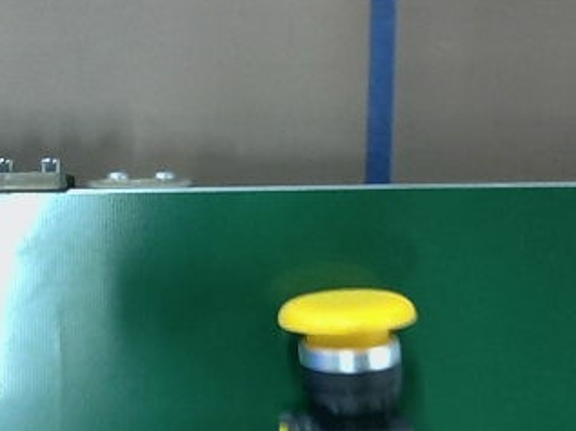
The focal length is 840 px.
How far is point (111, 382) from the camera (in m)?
0.270
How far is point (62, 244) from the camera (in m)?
0.265
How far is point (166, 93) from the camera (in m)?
0.327
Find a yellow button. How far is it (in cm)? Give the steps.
Location: (347, 317)
Edge pixels: (278, 319), (415, 319)
Size in pixels = 415 - 278 = 137 px
Actual size: about 4.2 cm
Depth = focal length * actual size / size in pixels = 840 * 4.2 / 137 = 25.8 cm
